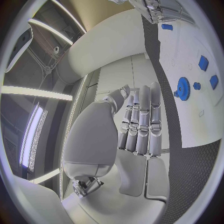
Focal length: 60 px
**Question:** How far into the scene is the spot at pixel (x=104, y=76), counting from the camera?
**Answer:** About 152.7 cm.

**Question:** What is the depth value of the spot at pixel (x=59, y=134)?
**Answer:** Looks like 130.5 cm.

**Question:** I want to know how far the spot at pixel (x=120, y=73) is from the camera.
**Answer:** The spot at pixel (x=120, y=73) sits about 134.9 cm away.

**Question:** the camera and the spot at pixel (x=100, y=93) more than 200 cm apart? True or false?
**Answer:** false

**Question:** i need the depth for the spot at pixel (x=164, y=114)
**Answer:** 79.8 cm.

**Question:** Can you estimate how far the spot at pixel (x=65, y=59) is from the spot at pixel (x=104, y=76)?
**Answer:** They're about 111.1 cm apart.

